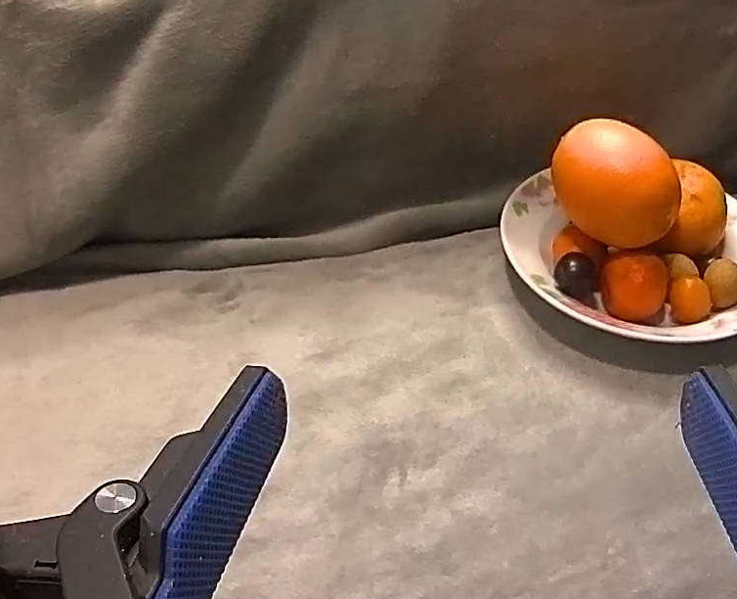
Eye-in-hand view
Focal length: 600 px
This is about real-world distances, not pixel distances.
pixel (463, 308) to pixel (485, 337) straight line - 24 mm
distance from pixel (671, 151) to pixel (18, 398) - 456 mm
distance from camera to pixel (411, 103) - 323 mm
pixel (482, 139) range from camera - 357 mm
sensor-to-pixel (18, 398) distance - 295 mm
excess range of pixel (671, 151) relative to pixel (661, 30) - 63 mm
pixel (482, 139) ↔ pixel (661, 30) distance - 138 mm
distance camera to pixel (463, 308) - 337 mm
